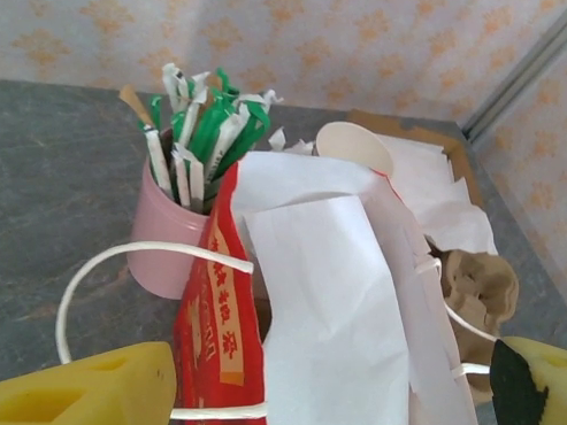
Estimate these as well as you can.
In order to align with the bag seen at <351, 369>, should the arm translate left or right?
right
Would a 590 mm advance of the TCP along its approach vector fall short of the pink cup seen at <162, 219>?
no
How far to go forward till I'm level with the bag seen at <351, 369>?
144 mm
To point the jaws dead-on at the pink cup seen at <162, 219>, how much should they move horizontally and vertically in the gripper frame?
140 mm to the left / 111 mm down
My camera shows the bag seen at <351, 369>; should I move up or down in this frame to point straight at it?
down
